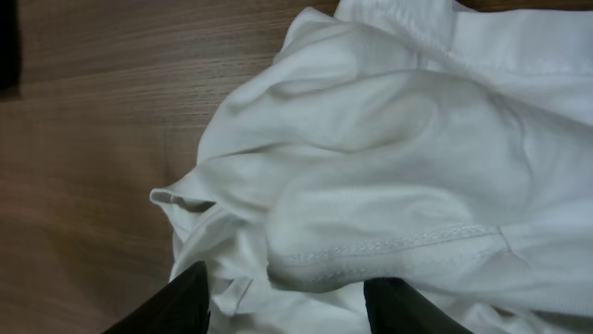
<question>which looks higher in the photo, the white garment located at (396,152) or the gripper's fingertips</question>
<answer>the white garment located at (396,152)</answer>
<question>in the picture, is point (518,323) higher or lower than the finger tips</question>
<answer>lower</answer>
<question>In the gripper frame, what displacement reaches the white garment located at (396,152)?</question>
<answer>right 33 mm, up 35 mm, forward 18 mm</answer>
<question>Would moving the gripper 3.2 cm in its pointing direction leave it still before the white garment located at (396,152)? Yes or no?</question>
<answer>no</answer>
